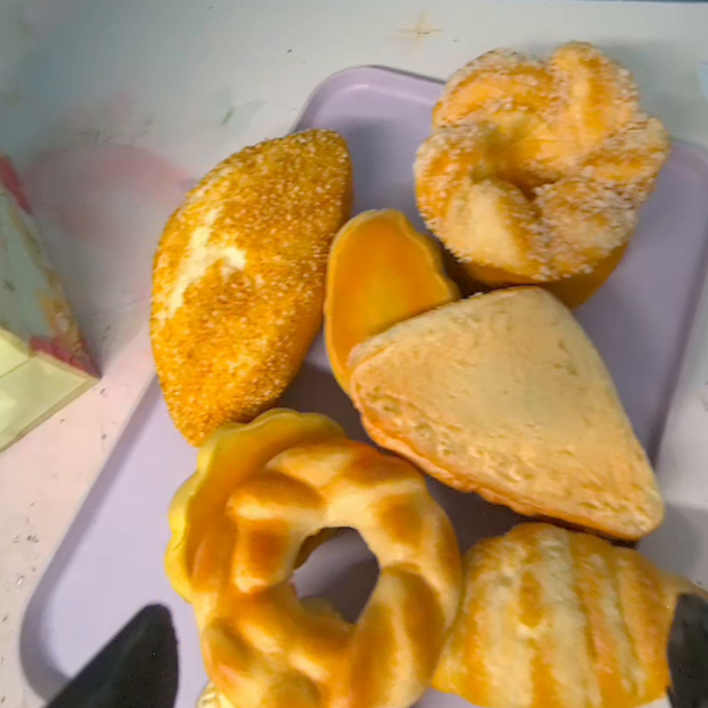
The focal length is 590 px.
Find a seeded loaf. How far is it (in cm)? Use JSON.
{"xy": [243, 280], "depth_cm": 29.0}
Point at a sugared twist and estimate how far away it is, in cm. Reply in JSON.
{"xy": [544, 162], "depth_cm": 29.4}
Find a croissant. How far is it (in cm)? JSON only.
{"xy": [557, 625], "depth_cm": 22.2}
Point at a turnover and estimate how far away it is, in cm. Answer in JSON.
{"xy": [512, 415], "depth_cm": 26.4}
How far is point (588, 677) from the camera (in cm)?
21.8
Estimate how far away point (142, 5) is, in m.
0.484
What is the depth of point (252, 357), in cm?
29.0
